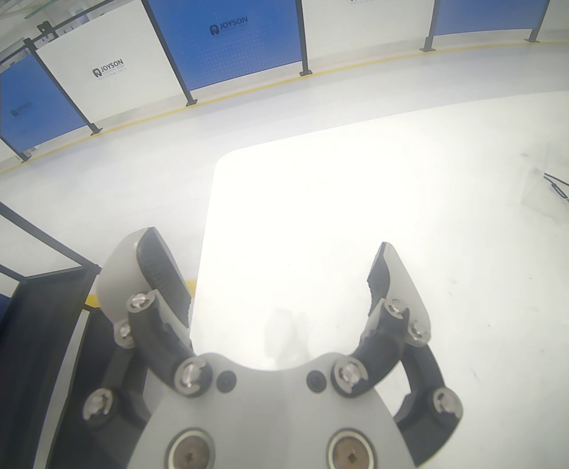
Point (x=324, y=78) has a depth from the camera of 227.0 cm.
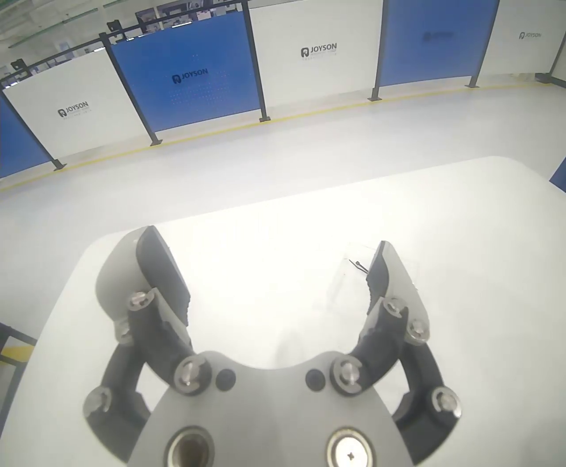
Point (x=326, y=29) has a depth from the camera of 213.9 cm.
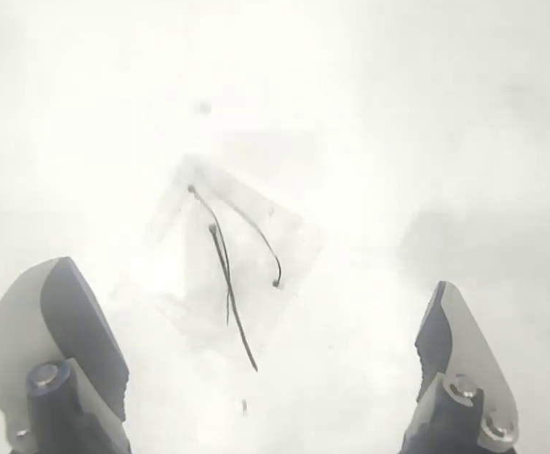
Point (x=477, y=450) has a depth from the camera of 7.2 cm.
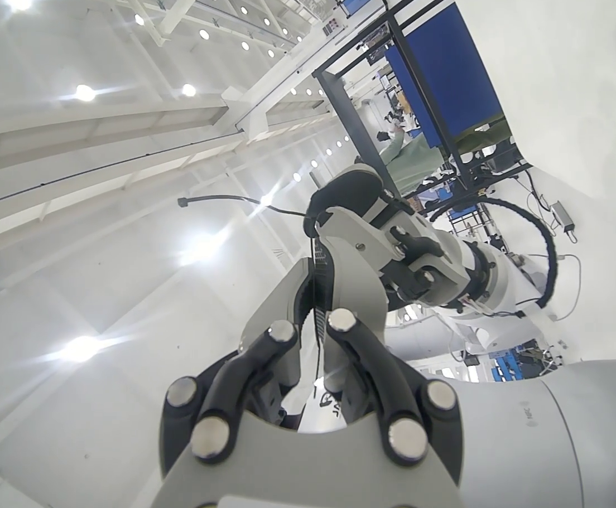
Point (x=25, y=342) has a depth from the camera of 271.9 cm.
